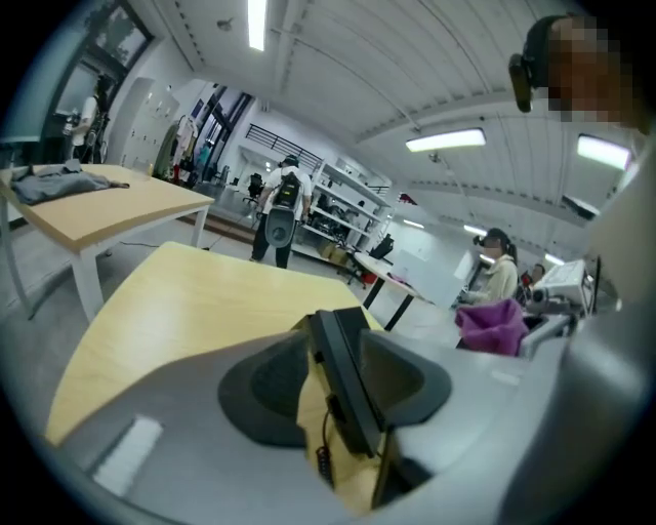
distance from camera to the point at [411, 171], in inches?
126.1

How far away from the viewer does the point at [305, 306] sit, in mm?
387

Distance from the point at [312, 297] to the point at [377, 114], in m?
3.011

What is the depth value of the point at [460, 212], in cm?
344.6

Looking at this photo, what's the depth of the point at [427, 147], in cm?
167.6

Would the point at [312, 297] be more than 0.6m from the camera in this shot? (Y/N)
N

